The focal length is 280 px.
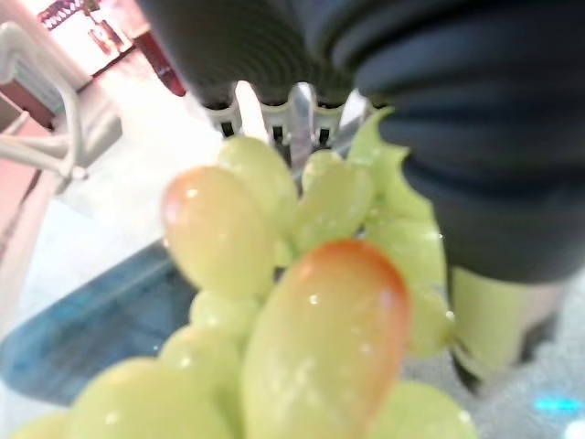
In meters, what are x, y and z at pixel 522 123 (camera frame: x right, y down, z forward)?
(0.036, -0.018, 0.045)

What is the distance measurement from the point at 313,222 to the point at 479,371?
64 millimetres

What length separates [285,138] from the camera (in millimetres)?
129

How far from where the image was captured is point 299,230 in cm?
9.2

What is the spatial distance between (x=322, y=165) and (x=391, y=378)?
7.5cm

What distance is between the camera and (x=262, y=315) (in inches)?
2.57

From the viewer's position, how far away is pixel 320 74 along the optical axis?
0.084 m

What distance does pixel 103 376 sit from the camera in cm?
6.1

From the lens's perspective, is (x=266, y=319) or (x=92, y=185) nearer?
(x=266, y=319)

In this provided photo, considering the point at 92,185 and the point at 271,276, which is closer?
the point at 271,276

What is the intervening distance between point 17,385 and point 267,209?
23.9cm

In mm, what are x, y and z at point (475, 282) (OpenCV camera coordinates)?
(41, 11, 67)

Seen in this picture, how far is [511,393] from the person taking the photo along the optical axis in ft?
0.328

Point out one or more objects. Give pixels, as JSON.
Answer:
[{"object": "grapes", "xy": [292, 311]}]

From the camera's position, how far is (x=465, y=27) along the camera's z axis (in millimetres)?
42

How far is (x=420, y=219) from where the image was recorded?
0.302 feet

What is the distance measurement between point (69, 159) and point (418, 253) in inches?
14.84
